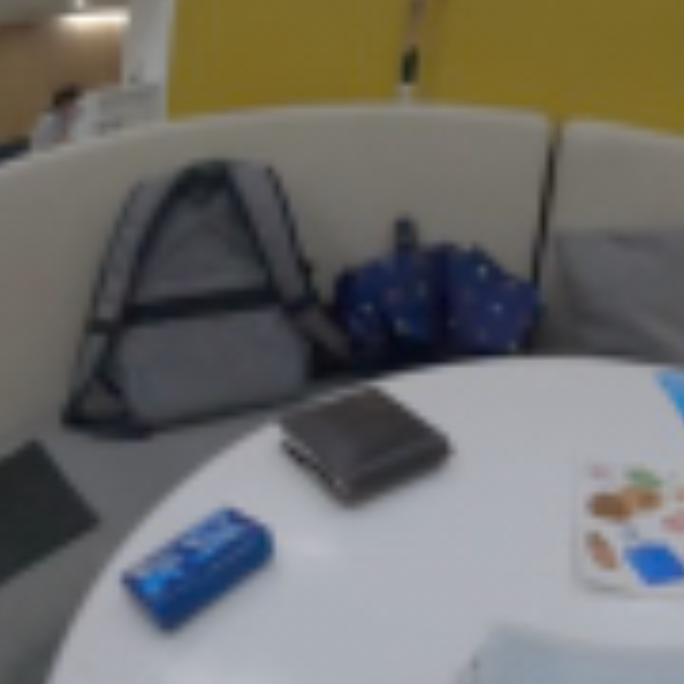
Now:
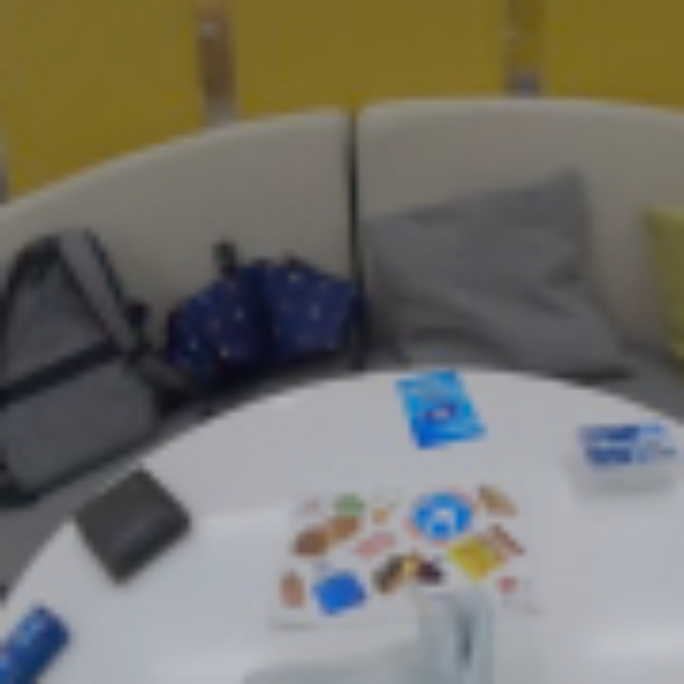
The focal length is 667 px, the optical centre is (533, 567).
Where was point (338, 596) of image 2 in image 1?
[656, 566]
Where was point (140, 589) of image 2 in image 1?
[377, 516]
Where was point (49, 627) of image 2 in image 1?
[249, 536]
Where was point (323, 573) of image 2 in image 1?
[632, 540]
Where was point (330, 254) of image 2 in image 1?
[514, 257]
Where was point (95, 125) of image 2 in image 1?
[280, 68]
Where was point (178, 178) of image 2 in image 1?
[370, 141]
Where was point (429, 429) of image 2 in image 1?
out of view
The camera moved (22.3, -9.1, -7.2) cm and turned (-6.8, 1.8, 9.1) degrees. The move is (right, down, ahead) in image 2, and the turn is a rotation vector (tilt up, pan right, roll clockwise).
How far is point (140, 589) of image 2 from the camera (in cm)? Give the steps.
Same point in image 1: (377, 516)
Lens distortion: too large to triangulate
Depth by eye ≈ 52.5 cm
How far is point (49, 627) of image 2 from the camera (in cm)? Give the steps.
Same point in image 1: (249, 536)
Lens distortion: too large to triangulate
Depth by eye ≈ 46.4 cm
